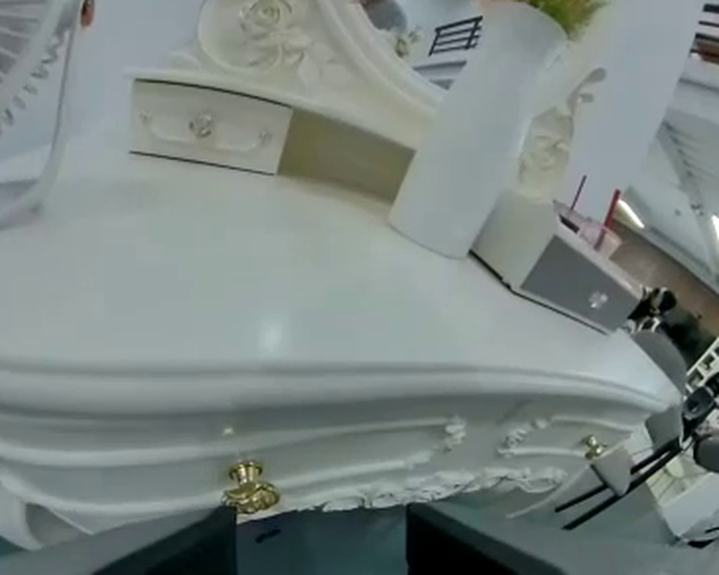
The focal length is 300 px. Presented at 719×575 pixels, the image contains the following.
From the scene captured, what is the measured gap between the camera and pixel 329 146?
376mm

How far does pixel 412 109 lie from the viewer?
17.32 inches

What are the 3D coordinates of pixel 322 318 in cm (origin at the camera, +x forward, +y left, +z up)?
(12.8, 1.6, -1.3)

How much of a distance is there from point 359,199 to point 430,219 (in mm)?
124

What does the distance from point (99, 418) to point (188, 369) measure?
0.038m

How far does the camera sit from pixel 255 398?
0.089 m

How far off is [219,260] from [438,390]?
12.3cm

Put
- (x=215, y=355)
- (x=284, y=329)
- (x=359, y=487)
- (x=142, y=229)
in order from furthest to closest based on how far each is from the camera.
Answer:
(x=359, y=487)
(x=142, y=229)
(x=284, y=329)
(x=215, y=355)

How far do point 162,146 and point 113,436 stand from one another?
30.6cm

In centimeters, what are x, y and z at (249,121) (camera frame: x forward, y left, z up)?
(29.9, 11.1, 18.2)

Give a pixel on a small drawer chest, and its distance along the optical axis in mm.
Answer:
(213,123), 284 mm

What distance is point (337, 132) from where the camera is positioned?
35.7 cm

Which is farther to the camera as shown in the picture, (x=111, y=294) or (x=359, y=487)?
(x=359, y=487)

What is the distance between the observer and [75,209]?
14.1 cm

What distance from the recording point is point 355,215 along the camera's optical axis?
11.97 inches

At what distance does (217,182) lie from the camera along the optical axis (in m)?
0.260

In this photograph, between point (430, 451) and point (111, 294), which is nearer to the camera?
point (111, 294)

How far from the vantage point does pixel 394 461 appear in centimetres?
20.2
